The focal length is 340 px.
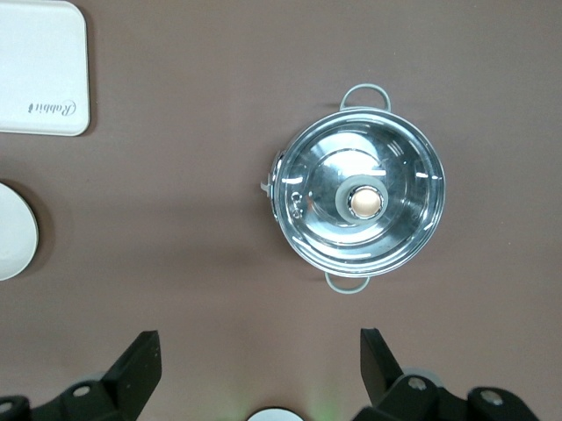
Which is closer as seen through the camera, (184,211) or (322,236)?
(322,236)

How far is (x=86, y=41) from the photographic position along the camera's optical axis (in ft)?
1.906

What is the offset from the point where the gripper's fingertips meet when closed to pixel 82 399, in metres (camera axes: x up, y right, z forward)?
(0.004, -0.048, -0.065)

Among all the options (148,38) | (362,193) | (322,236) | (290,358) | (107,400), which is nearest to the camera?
(107,400)

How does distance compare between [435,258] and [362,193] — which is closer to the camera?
[362,193]

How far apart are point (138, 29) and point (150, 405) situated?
2.388 ft

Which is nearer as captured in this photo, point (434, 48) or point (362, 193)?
point (362, 193)

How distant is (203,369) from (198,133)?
1.524 feet

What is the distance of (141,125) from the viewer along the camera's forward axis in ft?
1.982

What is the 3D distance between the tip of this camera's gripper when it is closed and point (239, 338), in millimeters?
543

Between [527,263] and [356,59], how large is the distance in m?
0.481

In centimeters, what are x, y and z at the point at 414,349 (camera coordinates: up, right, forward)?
(-26.8, 25.4, 65.6)

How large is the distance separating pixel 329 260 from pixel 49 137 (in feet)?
1.797

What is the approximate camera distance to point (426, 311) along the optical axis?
64.2cm

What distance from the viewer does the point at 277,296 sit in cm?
64.9

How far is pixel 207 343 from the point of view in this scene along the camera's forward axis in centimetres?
67.1

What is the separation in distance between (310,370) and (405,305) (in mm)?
227

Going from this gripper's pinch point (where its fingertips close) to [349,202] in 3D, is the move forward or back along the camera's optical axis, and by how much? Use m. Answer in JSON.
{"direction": "forward", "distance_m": 0.268}

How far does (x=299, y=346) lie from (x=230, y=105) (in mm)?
471

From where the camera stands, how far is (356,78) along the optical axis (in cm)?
57.5

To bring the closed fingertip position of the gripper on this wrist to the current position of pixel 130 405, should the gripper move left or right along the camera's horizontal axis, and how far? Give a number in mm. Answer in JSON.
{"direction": "left", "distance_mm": 43}

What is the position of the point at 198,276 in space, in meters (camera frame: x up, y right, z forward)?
(-0.124, -0.161, 0.648)

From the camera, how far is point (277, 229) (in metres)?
0.627

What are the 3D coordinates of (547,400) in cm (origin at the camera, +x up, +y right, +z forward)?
(-37.0, 51.8, 66.3)

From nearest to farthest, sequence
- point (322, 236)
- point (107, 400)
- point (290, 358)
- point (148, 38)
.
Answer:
point (107, 400)
point (322, 236)
point (148, 38)
point (290, 358)

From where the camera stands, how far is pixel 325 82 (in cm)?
57.8

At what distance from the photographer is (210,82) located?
586mm
